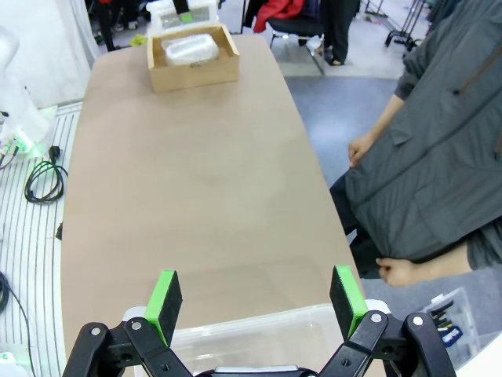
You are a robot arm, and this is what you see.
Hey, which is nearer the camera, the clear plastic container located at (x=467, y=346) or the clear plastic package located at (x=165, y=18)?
clear plastic package
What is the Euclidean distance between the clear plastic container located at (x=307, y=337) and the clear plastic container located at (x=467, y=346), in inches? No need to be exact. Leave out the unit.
63
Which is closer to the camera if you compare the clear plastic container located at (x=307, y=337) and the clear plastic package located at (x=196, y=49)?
clear plastic container
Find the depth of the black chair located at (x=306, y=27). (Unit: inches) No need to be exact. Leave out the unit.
75
